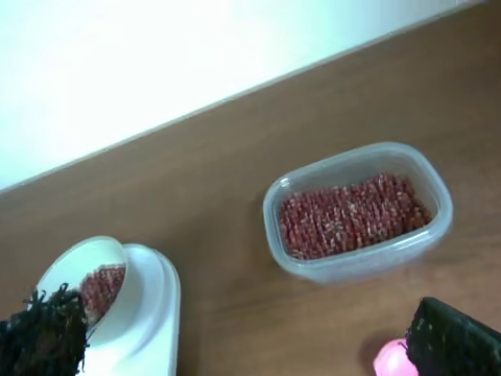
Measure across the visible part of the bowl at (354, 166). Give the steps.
Actual size ≈ 16.0 cm
Edges: (268, 243), (444, 185)
Size in pixels = √((444 - 268)² + (243 - 185)²) = 185 px
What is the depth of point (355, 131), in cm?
47.2
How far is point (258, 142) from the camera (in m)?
0.53
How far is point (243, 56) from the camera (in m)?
0.59
